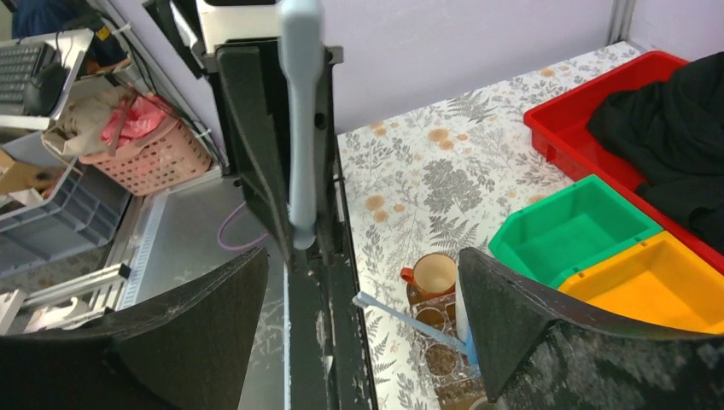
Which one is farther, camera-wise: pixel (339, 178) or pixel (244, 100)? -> pixel (339, 178)
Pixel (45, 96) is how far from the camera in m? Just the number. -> 0.65
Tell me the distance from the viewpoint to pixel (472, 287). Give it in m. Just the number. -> 0.13
